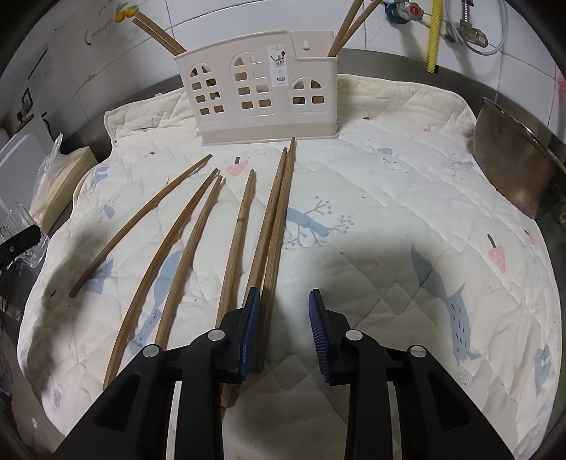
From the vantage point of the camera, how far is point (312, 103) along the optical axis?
0.707 feet

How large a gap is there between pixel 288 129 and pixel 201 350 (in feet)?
0.828

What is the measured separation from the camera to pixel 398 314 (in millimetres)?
113

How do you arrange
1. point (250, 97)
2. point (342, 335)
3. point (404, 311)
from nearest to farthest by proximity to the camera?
point (342, 335) < point (404, 311) < point (250, 97)

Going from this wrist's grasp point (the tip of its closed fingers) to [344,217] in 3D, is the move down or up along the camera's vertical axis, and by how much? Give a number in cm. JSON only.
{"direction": "up", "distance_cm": 5.4}

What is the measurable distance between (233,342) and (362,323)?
0.076 meters

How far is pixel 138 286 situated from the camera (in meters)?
0.147

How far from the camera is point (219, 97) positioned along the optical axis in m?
0.216

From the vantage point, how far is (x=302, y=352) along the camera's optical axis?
0.108 meters

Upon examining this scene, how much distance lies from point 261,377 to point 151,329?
0.085 metres

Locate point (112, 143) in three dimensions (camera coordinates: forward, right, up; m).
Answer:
(0.350, -0.393, 0.223)

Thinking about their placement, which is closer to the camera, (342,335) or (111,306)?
(342,335)

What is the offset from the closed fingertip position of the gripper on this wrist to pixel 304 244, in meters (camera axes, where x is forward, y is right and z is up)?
(0.024, 0.015, 0.034)

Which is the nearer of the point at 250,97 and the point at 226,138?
the point at 250,97

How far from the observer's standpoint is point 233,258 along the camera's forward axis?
14.9 centimetres

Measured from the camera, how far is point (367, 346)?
7.4cm

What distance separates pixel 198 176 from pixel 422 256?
0.774 ft

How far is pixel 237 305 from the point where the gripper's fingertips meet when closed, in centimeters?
2.9

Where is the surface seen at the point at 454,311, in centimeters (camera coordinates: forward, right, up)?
(10.4, 11.2, -4.6)

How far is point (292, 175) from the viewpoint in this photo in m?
0.204

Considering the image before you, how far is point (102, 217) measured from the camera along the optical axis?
21.8 cm

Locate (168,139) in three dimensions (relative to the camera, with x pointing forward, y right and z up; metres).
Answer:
(0.322, -0.203, 0.180)

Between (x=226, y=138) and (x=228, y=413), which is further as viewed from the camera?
(x=226, y=138)

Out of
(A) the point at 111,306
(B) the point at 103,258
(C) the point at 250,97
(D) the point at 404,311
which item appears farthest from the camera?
(C) the point at 250,97

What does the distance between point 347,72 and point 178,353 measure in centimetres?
40.2

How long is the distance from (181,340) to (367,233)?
14.9 cm

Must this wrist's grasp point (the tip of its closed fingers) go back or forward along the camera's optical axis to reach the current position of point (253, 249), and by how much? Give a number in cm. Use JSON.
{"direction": "forward", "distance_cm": 2.6}
